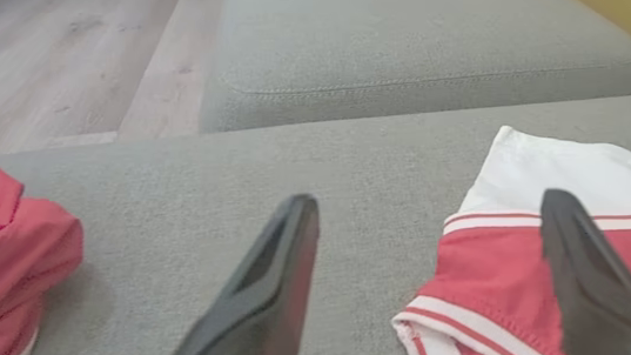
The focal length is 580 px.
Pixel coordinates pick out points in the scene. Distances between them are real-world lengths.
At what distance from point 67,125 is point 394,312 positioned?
1.246 metres

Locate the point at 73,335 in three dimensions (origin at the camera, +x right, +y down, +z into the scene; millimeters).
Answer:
(-108, 72, 287)

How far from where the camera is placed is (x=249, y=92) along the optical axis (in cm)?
63.0

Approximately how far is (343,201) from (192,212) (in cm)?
9.0

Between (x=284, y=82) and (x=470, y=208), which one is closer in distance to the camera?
(x=470, y=208)

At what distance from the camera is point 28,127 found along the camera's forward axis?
1.366 meters

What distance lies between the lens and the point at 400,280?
285 millimetres

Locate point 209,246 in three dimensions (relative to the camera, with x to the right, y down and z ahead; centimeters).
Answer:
(-5.6, 3.7, 32.9)

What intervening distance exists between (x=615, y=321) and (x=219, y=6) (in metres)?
2.159

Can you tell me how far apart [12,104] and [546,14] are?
4.146ft

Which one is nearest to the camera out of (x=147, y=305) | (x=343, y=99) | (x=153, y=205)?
(x=147, y=305)

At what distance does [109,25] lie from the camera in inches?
77.20

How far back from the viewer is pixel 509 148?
370mm

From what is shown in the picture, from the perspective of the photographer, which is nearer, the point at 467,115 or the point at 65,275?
the point at 65,275

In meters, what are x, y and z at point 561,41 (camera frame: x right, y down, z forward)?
(0.294, -0.164, 0.648)

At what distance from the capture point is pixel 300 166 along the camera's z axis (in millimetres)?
399

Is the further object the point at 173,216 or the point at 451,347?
the point at 173,216

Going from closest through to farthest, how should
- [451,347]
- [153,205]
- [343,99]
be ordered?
[451,347] → [153,205] → [343,99]

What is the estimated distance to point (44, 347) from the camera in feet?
0.931

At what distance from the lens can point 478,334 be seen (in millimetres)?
245

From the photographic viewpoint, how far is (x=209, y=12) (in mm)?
2032

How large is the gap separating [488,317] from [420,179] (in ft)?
0.425

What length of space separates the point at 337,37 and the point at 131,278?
1.438ft
